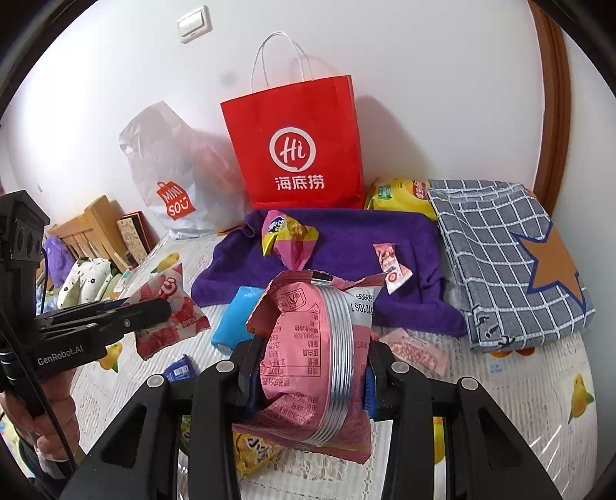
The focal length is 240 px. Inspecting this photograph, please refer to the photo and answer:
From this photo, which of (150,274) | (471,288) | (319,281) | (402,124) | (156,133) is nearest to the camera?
(319,281)

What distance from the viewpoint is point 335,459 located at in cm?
17.1

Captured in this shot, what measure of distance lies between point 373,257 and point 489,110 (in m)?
0.42

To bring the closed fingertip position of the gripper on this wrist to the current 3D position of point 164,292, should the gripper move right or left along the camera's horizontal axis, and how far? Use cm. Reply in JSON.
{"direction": "left", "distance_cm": 11.6}

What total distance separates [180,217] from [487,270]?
590 millimetres

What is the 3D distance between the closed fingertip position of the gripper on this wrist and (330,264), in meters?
0.24

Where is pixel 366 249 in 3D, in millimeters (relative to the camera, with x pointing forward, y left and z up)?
(384, -89, 21)

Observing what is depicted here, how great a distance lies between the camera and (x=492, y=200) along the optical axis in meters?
0.35

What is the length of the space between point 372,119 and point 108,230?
3.294 feet

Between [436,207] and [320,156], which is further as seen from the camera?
[320,156]

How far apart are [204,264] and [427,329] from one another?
40.0 cm

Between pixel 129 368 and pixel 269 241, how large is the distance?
318 millimetres

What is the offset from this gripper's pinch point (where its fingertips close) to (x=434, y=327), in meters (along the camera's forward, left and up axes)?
(0.122, -0.146, -0.042)

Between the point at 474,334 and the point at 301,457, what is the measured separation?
0.783 ft

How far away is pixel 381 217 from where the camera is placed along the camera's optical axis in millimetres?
405

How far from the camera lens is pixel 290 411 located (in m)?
0.07

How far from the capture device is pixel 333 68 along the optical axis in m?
0.35

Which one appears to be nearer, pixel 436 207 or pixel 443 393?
pixel 443 393

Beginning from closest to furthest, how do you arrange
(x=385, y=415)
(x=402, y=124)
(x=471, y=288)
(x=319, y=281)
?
(x=385, y=415) → (x=319, y=281) → (x=471, y=288) → (x=402, y=124)

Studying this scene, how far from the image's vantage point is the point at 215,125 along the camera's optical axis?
47.1cm

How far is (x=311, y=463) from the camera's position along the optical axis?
0.558 feet

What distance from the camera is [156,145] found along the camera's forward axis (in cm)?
33.3

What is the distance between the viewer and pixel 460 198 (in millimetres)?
374

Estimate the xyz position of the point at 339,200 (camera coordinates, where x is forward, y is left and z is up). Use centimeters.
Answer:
(42.2, -5.0, 11.2)

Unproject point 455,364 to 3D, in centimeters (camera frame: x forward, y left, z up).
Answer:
(22.0, -16.6, -11.9)

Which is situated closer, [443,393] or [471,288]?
[443,393]

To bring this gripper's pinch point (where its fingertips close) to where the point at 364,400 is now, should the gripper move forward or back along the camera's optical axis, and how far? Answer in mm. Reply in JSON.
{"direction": "back", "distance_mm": 55}
